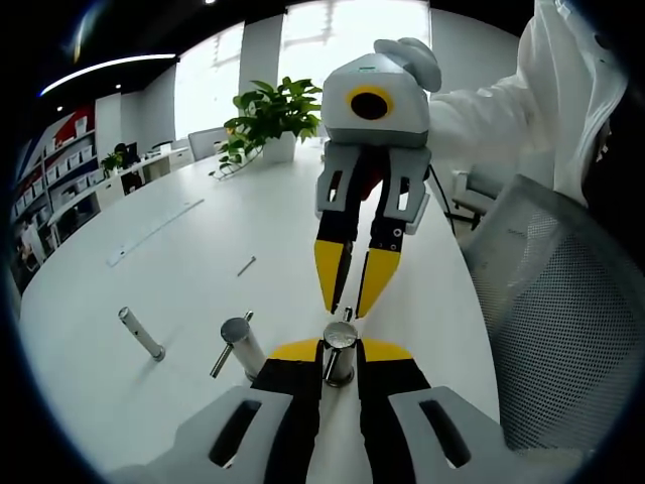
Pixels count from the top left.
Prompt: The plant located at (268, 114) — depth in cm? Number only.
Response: 64.8

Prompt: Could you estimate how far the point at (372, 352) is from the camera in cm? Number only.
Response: 9.3

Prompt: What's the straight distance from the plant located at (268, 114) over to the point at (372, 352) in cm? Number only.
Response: 81.6

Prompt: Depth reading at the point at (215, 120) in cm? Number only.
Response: 255.2

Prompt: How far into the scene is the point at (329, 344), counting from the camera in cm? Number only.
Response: 11.5

